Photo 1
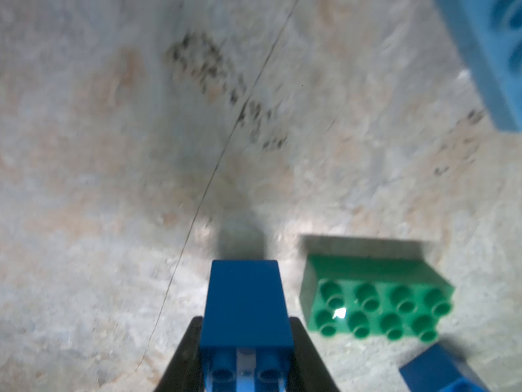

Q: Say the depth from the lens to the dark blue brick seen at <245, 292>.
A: 91mm
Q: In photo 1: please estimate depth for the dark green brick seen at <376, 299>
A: 104mm
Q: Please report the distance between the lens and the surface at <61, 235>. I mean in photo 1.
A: 108mm
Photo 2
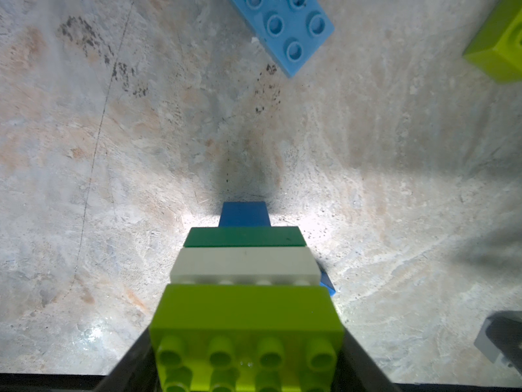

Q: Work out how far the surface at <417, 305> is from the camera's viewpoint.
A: 207mm
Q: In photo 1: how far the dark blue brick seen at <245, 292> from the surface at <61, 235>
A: 103mm
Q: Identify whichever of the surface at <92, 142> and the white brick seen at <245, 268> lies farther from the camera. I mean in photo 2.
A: The surface at <92, 142>
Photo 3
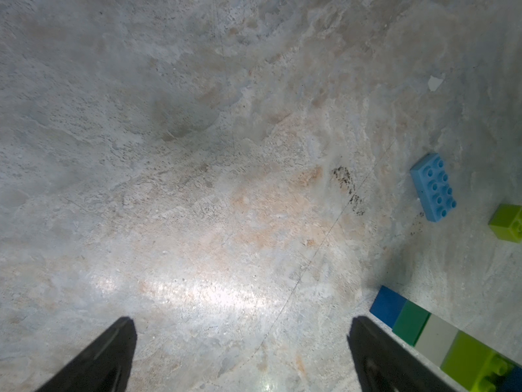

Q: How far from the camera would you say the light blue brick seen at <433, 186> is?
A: 249mm
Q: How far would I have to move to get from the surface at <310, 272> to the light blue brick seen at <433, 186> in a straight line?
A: 158mm
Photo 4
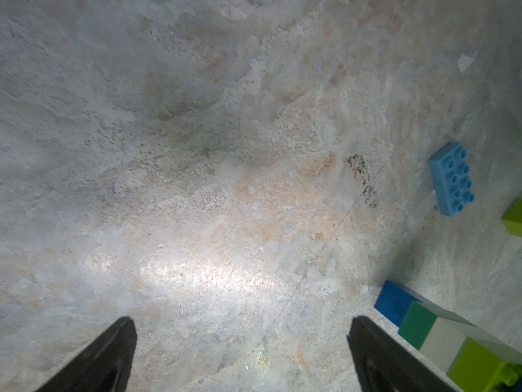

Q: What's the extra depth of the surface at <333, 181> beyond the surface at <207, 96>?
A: 48mm
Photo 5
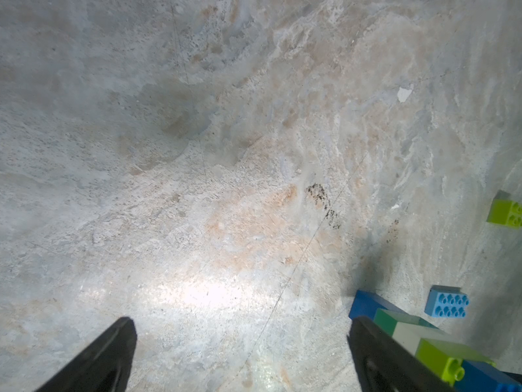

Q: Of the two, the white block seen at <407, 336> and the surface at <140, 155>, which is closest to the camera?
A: The surface at <140, 155>
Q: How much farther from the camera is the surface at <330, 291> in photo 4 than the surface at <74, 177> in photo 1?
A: 123mm
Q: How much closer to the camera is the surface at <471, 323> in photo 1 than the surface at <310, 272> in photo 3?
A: 78mm
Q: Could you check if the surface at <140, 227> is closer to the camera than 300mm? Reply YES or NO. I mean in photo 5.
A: YES
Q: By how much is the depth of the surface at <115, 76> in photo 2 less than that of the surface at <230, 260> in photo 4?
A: 47mm
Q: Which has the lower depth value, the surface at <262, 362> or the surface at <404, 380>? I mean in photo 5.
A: The surface at <404, 380>
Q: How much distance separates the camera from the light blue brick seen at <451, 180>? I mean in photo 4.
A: 233mm
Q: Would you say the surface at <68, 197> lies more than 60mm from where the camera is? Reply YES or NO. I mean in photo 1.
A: YES
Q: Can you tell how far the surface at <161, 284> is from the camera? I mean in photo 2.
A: 184mm
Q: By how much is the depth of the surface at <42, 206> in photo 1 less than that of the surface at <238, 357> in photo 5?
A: 110mm
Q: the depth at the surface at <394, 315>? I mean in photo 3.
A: 228mm
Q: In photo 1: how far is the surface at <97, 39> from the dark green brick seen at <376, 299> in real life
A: 154mm
